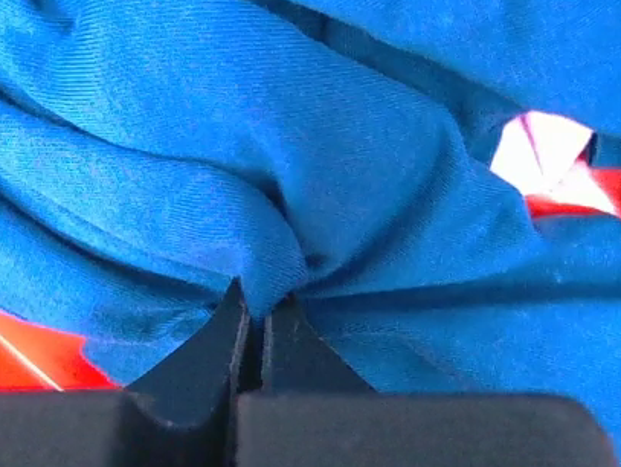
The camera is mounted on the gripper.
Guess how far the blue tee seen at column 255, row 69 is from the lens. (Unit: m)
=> 0.111 m.
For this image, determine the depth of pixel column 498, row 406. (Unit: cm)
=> Maybe 3.4 cm.
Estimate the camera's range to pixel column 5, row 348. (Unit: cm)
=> Roughly 17.2 cm from the viewpoint.
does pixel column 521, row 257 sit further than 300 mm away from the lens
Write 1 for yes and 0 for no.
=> 0
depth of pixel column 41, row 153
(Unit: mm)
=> Its depth is about 118 mm.
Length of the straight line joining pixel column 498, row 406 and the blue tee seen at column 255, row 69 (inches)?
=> The distance is about 3.5 in.
